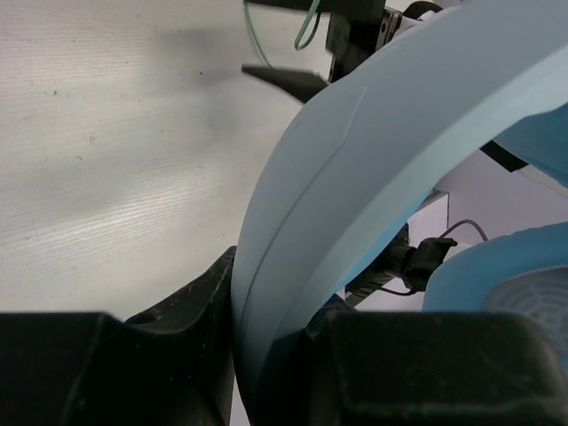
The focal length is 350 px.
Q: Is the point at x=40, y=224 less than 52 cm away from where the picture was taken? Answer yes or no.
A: Yes.
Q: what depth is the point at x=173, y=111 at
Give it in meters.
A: Around 0.35 m.
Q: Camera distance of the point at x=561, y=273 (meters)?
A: Around 0.14 m.
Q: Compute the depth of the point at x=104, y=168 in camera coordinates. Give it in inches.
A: Around 13 in.
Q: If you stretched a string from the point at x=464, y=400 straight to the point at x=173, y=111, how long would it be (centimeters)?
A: Around 37 cm.
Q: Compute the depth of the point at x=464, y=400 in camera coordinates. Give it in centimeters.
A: Around 3 cm.
